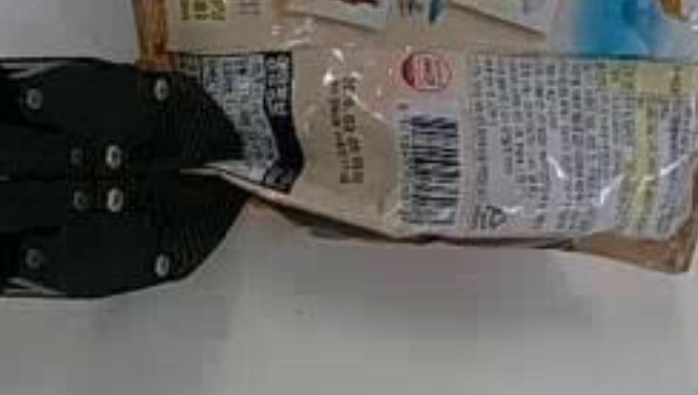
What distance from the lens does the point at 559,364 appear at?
0.206m

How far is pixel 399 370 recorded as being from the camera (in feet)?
0.630

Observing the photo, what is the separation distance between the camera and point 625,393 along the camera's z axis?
0.210 m

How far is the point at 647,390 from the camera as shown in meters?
0.213
